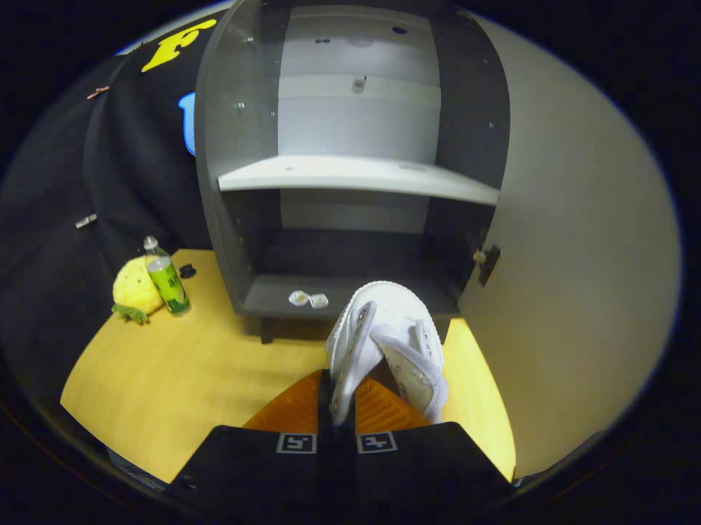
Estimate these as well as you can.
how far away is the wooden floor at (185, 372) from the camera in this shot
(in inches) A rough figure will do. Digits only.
12
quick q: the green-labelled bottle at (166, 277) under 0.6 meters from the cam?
yes
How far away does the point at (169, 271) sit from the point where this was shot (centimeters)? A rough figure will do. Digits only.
36
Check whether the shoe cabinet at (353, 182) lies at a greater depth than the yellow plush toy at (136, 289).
no
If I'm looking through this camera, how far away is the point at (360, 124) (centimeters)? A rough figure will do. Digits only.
42
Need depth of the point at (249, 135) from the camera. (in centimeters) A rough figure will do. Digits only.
28
